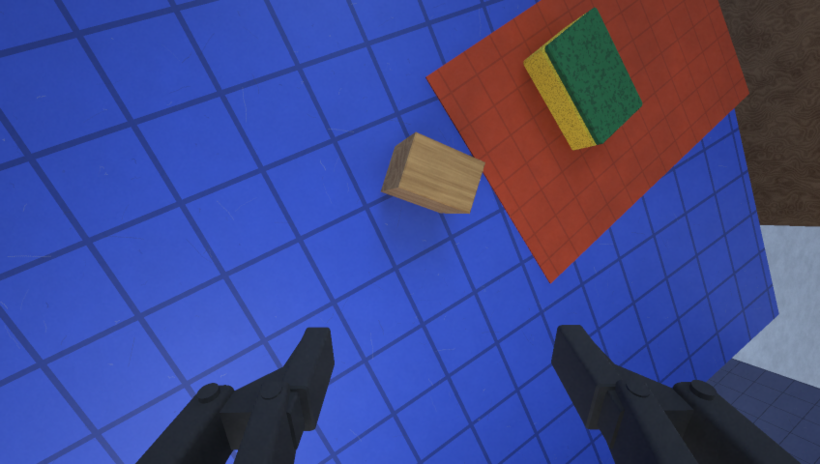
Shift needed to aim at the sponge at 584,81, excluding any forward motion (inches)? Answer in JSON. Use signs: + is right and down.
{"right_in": 5.2, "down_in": -3.5}

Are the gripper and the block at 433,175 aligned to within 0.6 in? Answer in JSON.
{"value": false}

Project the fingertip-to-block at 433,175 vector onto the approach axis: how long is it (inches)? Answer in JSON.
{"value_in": 5.0}

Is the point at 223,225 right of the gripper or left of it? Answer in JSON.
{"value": "left"}

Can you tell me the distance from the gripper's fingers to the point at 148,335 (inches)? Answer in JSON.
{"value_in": 8.3}

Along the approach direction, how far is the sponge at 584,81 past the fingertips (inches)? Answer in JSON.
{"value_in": 8.2}

